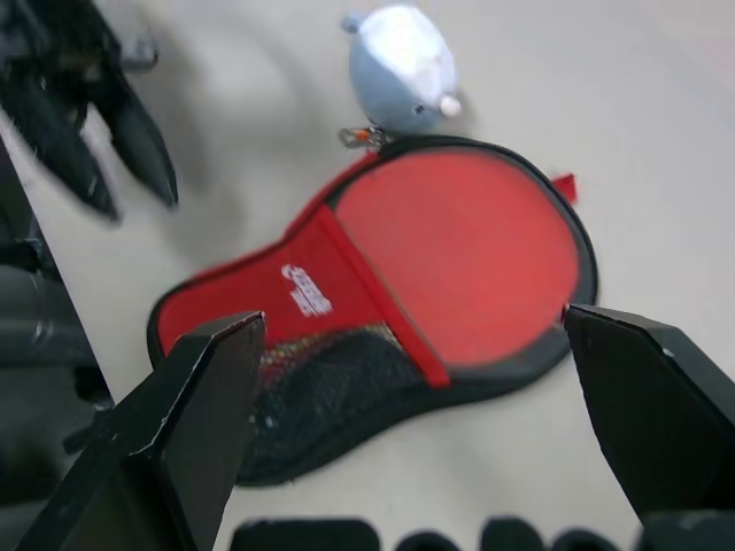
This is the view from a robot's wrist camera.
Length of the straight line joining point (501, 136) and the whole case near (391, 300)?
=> 16.8 cm.
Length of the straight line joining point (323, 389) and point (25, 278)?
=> 40.1 cm.
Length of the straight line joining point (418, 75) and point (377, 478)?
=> 24.8 cm.
